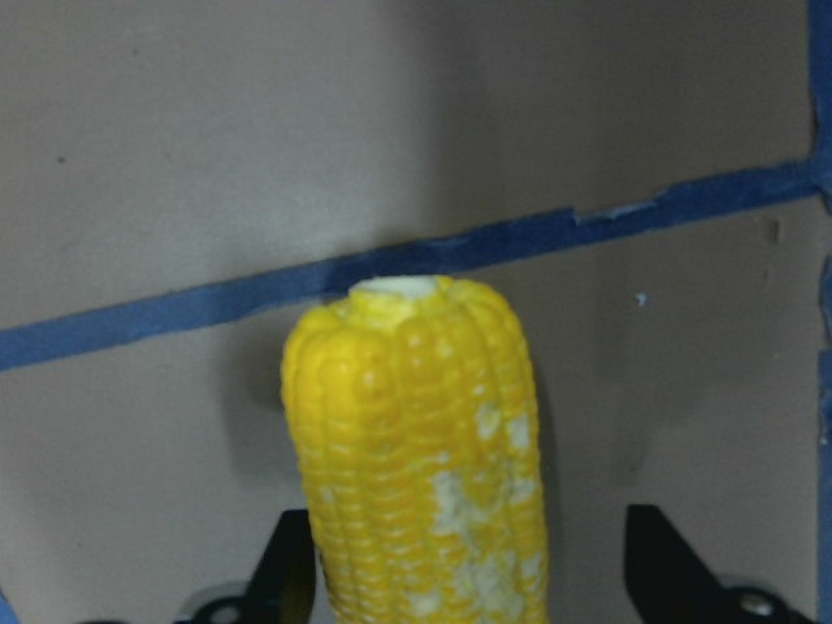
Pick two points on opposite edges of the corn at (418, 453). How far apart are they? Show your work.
Actual span ~ 5.0 cm
Edges: (299, 462), (539, 445)
Span in pixels = sqrt((539 - 299)**2 + (462 - 445)**2) = 241 px
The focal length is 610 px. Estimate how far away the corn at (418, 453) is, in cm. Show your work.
Distance = focal length * actual span / span in pixels = 610 * 5.0 / 241 = 12.7 cm
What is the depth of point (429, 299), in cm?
11.9
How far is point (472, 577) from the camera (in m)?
0.12
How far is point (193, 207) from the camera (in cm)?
14.6
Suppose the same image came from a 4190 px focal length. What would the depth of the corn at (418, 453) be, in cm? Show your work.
Distance = focal length * actual span / span in pixels = 4190 * 5.0 / 241 = 86.9 cm
